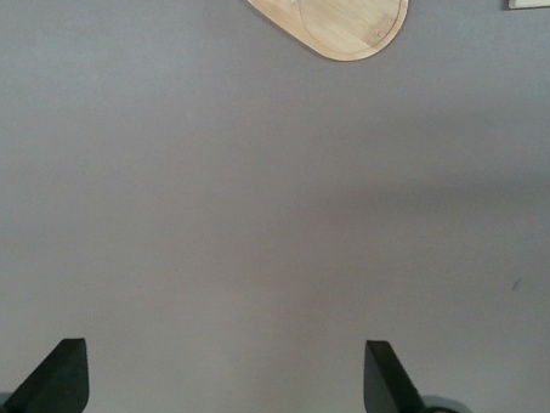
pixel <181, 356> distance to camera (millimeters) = 690
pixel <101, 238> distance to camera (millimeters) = 640
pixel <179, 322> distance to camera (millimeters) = 675
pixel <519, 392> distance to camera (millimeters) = 708
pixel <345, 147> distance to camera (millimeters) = 609
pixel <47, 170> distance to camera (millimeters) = 614
